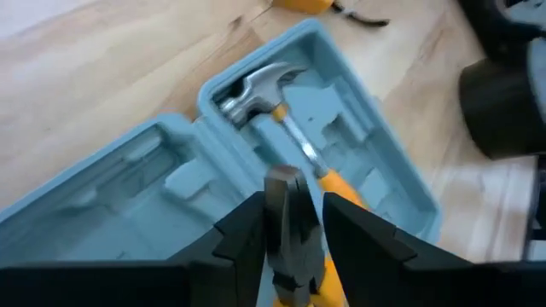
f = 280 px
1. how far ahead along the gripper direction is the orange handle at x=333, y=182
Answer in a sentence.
Projected onto the approach axis, the distance from the fingertips to the orange handle at x=333, y=182 comes to 7.2 centimetres.
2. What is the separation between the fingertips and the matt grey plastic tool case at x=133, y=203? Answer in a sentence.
Right now, the matt grey plastic tool case at x=133, y=203 is 8.3 centimetres from the gripper tips.
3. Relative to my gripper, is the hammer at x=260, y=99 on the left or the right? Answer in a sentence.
From the hand's current position, the hammer at x=260, y=99 is to the left.
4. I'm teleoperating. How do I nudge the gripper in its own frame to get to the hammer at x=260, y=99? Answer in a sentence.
In the end effector's frame, the offset from the fingertips to the hammer at x=260, y=99 is 2.0 centimetres to the left, 3.0 centimetres up and 7.6 centimetres forward.
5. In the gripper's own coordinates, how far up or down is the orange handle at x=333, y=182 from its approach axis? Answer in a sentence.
The gripper's vertical error to the orange handle at x=333, y=182, expressed in its own frame, is 2.5 centimetres down.
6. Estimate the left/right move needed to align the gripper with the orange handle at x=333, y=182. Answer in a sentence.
The left-right offset of the orange handle at x=333, y=182 with respect to the end effector is 2.8 centimetres to the right.
